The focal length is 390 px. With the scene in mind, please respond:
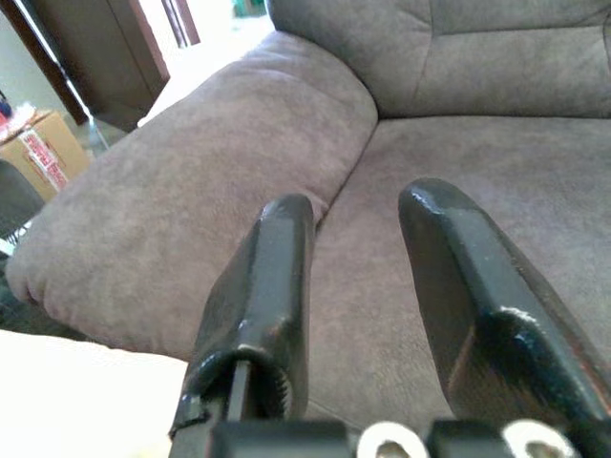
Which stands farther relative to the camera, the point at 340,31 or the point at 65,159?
the point at 65,159

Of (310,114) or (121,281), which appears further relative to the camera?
(310,114)

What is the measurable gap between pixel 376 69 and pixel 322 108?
169mm

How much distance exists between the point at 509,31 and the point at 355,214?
36.6cm

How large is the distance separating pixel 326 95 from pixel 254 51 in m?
0.18

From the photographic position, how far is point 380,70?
0.64 meters

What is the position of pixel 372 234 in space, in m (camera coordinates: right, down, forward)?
(0.080, 0.015, 0.463)

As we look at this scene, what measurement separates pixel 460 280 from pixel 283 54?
0.66m

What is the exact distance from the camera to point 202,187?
389 millimetres

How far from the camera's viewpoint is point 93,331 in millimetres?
339

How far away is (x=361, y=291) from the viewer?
40.9 cm

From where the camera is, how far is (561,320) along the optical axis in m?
0.06

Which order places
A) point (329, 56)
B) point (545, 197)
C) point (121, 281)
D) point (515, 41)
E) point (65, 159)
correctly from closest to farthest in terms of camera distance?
point (121, 281)
point (545, 197)
point (515, 41)
point (329, 56)
point (65, 159)

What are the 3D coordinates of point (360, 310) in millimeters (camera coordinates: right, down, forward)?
(56, 92, 396)

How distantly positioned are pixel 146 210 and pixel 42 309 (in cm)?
13.9

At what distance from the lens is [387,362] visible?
0.36 m

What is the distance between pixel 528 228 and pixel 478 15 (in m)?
0.35

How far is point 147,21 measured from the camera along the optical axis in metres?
1.19

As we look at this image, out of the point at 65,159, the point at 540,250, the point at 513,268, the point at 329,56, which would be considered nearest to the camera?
the point at 513,268

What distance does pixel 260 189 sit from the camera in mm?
409

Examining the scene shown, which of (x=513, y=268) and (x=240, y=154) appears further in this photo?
(x=240, y=154)

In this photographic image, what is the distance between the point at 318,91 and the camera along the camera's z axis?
0.57m

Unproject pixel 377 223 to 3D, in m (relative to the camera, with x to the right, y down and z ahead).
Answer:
(0.088, 0.003, 0.474)
